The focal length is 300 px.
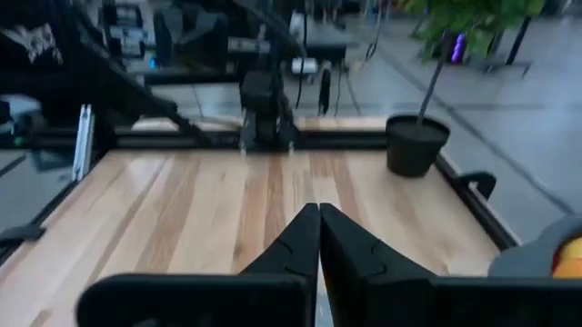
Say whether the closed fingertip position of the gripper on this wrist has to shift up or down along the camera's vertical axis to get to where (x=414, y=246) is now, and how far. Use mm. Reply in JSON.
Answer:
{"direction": "down", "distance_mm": 107}

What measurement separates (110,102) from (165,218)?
31.5 cm

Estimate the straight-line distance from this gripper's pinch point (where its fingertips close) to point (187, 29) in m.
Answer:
0.277

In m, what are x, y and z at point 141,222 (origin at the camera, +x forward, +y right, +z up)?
(0.482, -0.246, -0.095)

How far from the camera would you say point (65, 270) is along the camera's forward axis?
404 millimetres

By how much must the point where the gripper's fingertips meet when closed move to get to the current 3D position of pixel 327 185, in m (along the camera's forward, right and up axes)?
(0.467, 0.061, -0.021)

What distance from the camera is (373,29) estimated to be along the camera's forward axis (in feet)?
17.386

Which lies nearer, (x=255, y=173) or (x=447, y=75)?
(x=255, y=173)

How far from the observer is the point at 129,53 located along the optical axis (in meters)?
0.325

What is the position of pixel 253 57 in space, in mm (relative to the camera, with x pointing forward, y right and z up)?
(360, -46, 132)

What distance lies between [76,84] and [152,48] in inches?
14.96

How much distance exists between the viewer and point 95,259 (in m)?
0.421

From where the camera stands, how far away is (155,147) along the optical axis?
2.210ft

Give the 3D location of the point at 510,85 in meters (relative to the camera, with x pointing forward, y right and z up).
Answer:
(3.696, 2.774, 1.005)

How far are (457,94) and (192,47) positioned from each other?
3809 millimetres

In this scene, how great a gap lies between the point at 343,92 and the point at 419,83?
109.1 cm

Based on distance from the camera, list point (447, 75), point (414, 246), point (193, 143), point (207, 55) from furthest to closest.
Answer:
1. point (447, 75)
2. point (193, 143)
3. point (414, 246)
4. point (207, 55)

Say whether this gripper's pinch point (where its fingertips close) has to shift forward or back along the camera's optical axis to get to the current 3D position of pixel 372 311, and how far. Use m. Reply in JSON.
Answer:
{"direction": "back", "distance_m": 0.054}

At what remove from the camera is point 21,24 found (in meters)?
1.013

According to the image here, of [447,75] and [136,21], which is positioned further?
[447,75]

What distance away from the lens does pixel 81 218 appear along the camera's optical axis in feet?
1.601

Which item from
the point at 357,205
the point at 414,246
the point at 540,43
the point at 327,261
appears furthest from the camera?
the point at 540,43

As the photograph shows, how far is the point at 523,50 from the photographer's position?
4.925 m

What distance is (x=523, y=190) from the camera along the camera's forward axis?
194.5 centimetres

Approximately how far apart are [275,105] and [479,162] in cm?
217.3

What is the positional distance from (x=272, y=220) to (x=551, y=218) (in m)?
2.003

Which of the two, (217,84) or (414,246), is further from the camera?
(217,84)
